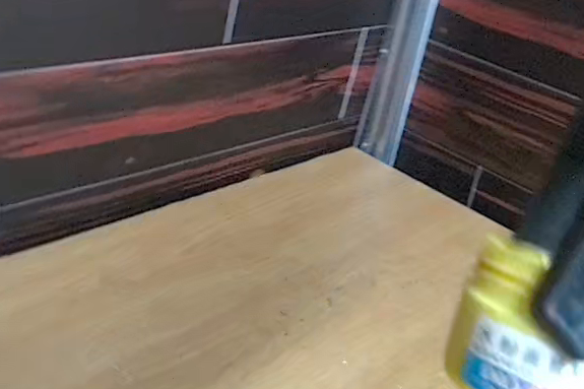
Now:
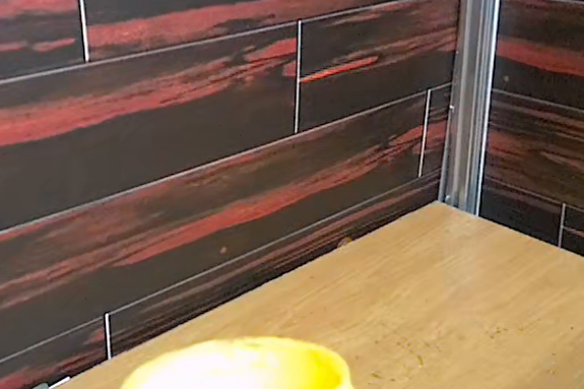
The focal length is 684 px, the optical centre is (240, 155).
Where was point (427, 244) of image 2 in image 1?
[341, 188]
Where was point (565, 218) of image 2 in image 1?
[478, 181]
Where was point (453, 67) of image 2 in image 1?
[392, 8]
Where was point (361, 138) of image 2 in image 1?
[290, 65]
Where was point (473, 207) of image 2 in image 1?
[389, 158]
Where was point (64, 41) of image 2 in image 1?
out of view
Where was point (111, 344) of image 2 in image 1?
out of view
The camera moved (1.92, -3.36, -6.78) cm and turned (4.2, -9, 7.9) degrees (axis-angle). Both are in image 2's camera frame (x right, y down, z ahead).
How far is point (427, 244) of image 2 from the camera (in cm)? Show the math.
In image 1: (341, 188)
Lens distortion: small, but non-square pixels can throw off triangulation
Depth ≈ 79.4 cm
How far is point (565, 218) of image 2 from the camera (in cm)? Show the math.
In image 1: (478, 181)
Lens distortion: small
Without the rotation = (478, 181) rotated by (-4.2, 9, -7.9) degrees = (613, 192)
Parallax in x = 613 - 565 = 48 px
Pixels from centre = 613 - 240 = 373 px
Depth = (focal length * move right - pixels from centre * move ahead) / parallax = (684 * 1.92 - 373 * (-6.78)) / 48 = (1313.28 - (-2528.94)) / 48 = 3842.22 / 48 = 80.0 cm
